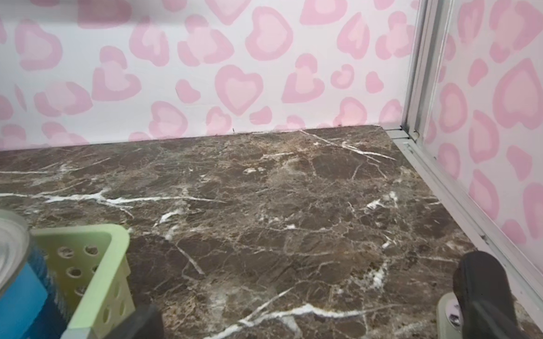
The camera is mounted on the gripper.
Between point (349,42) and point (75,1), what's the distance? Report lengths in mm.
379
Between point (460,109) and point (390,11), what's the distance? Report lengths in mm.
173
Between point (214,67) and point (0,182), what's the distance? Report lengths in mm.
289
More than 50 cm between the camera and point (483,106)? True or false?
False
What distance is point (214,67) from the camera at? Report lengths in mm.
477
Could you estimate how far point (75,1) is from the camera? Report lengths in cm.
42.9
